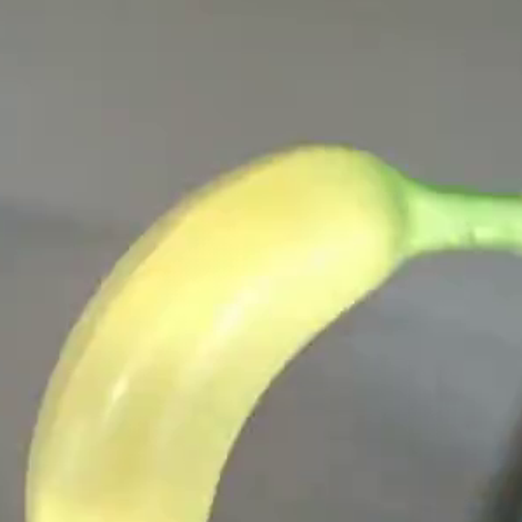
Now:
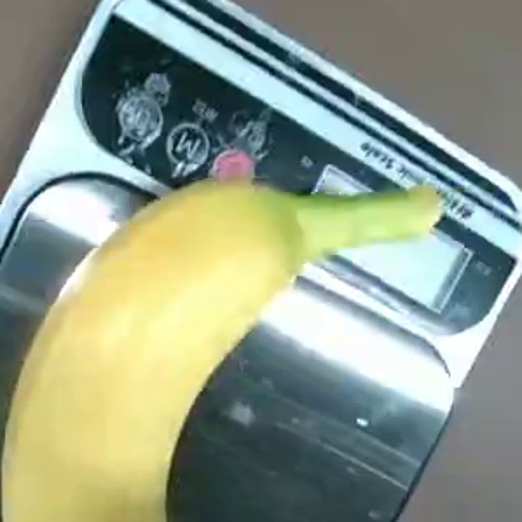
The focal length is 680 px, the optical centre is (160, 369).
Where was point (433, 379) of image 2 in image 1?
out of view
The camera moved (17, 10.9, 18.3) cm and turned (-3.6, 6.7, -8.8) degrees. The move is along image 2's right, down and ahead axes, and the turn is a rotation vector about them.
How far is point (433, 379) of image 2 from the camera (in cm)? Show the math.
Same point in image 1: out of view, so can't triangulate
Estimated depth ~ 20.7 cm
